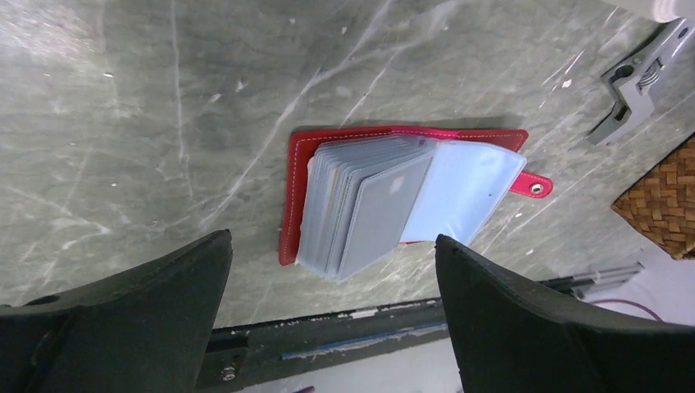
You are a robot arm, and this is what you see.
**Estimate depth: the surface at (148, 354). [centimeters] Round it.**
9cm

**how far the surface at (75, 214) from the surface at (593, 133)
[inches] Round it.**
14in

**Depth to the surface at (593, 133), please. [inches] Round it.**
11in

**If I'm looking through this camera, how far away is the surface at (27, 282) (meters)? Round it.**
0.18m

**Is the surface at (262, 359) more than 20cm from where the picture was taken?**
yep

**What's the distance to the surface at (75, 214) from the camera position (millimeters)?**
166mm

